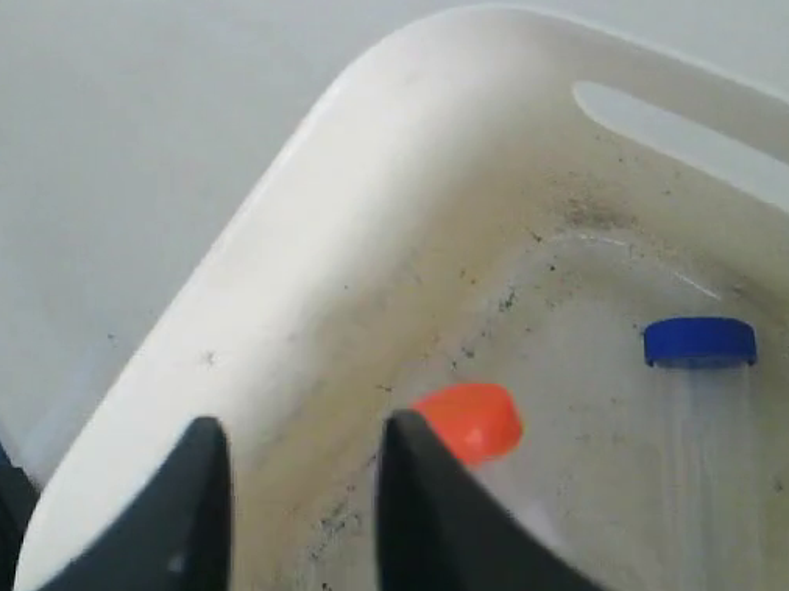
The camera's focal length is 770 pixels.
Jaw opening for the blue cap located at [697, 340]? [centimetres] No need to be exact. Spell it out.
two centimetres

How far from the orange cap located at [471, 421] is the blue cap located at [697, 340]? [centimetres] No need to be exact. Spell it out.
nine centimetres

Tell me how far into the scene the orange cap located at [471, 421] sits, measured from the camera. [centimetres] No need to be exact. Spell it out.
thirty-one centimetres

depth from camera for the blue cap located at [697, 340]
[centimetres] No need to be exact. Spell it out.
twenty-seven centimetres

